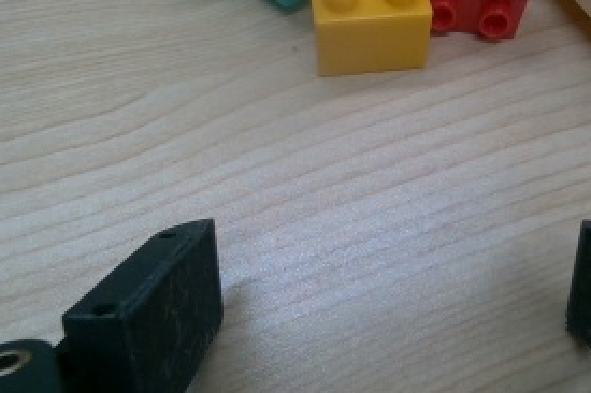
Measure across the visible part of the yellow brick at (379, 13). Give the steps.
Real size ≈ 3.1 cm
Edges: (314, 20), (430, 9)
Apparent size = √((430 - 314)² + (20 - 9)²) = 117 px
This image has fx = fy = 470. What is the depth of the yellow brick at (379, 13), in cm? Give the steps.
Distance from the camera = focal length · real size / apparent size = 470 · 3.1 / 117 = 12.5 cm
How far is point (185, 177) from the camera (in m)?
0.120
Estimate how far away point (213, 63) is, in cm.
14.0
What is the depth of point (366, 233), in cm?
11.2
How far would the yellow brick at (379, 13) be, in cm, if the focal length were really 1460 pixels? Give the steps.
Distance from the camera = focal length · real size / apparent size = 1460 · 3.1 / 117 = 38.7 cm
